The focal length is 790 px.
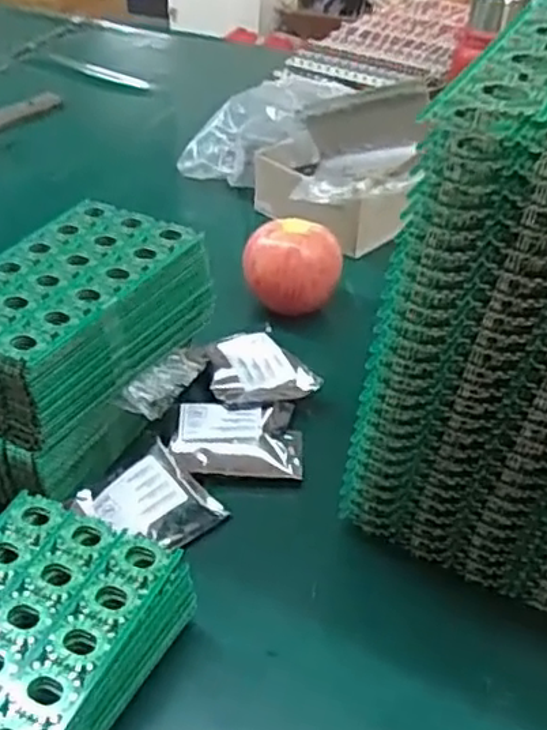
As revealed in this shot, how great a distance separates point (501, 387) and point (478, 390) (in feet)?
0.046

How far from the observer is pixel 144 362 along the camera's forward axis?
607 millimetres

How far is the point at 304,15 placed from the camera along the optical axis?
7.548ft

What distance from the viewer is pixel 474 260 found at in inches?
15.91

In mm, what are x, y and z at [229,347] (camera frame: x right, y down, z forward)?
(-40, -13, 700)

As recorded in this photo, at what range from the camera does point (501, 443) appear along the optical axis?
1.518ft

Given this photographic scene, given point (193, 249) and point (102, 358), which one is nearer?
point (102, 358)

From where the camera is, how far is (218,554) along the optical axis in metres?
0.541

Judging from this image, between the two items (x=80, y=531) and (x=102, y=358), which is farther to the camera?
(x=102, y=358)

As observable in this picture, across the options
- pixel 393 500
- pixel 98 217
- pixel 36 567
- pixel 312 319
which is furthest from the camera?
pixel 312 319

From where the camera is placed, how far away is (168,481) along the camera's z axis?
1.857 ft

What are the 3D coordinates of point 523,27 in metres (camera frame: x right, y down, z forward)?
(0.112, -0.151, 0.398)

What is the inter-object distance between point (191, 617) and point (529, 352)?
0.826 feet

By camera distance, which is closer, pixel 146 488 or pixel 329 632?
pixel 329 632

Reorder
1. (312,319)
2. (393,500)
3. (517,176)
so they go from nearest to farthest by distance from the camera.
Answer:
(517,176), (393,500), (312,319)

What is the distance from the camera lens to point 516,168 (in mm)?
364

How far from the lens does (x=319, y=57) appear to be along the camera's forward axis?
1148 millimetres

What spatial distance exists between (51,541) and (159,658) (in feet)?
0.329

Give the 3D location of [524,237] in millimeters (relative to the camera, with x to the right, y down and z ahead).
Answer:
(112, -55, 382)

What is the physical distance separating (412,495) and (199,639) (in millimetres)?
168

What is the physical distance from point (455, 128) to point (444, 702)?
1.048ft

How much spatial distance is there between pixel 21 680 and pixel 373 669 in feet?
0.711

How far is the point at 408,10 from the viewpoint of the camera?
1.264m
